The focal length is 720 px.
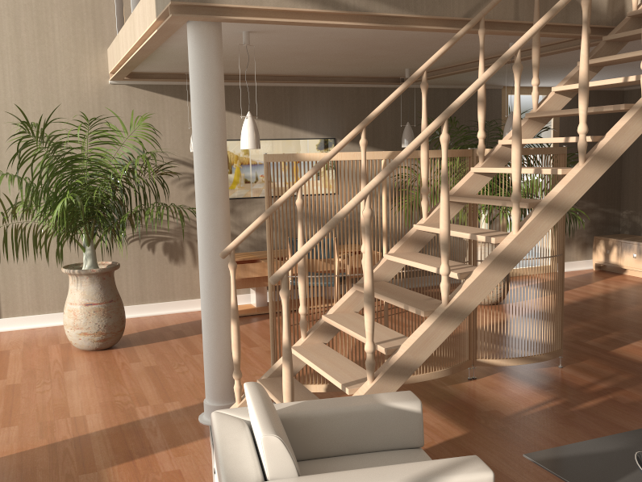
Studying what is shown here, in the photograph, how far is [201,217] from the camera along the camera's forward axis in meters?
4.28

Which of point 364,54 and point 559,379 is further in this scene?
point 364,54

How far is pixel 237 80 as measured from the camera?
24.8ft

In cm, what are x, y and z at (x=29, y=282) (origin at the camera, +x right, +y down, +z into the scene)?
(-286, 41, 706)

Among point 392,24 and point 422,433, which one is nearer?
point 422,433

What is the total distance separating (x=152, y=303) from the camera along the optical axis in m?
7.53

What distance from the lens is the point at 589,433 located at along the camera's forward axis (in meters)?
4.08

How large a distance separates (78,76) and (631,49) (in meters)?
5.03

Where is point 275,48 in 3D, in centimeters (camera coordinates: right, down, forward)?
(-37, -154, 578)

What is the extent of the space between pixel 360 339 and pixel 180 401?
166 centimetres

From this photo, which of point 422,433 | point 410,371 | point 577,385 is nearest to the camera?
point 422,433

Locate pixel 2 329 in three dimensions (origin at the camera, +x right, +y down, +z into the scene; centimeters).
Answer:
(-311, 86, 700)

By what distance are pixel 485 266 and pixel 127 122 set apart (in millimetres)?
4772

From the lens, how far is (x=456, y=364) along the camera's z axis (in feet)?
16.4

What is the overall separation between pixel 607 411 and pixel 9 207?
540cm

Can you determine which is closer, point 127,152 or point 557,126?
point 127,152

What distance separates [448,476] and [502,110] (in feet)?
23.7

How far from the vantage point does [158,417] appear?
456cm

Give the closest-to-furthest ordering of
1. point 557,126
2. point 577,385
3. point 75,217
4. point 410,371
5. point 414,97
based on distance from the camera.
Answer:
1. point 410,371
2. point 577,385
3. point 75,217
4. point 414,97
5. point 557,126

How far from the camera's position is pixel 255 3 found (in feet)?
13.4

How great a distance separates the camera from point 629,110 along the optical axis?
391cm

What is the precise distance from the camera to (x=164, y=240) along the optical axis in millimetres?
7507

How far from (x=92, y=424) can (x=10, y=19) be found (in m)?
4.22
